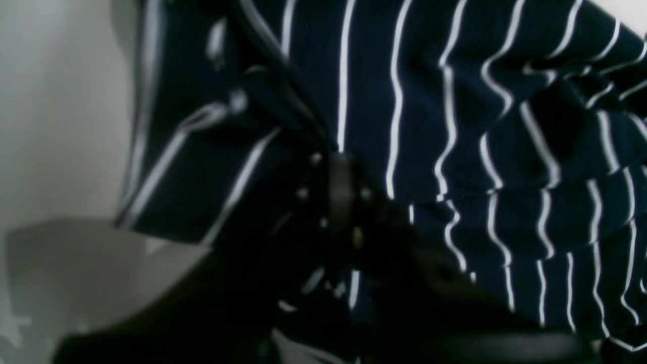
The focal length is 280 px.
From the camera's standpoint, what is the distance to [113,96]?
0.12 m

